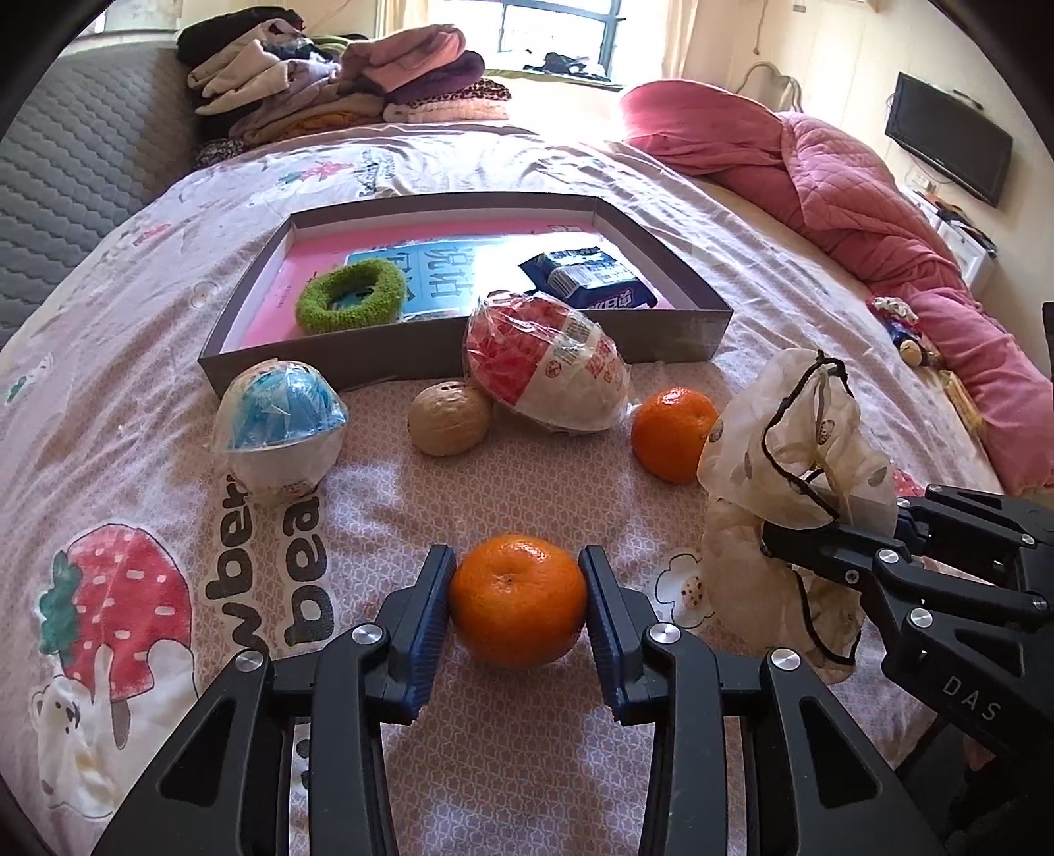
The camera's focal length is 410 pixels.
Which way in the image would the blue-and-white wrapped ball need to slide to cover the orange at 518,608, left or right?

right

Sweeping upward from the bottom border of the picture, would the orange at 518,608 be reached after the walnut?

no

Suppose someone insists the green scrunchie is not closer to the camera than the walnut. Are they wrong or right?

right

Which half of the picture would contain the blue-and-white wrapped ball, left or right, after a flip that keeps the left and right edges where they are?

left

A scan reads the image's pixels row by row starting from the bottom. Which does it reach first, the green scrunchie or the orange at 518,608?

the orange

A robot reported the blue packet at 589,278 as the more distant object compared with the blue-and-white wrapped ball. Was that report accurate?

yes

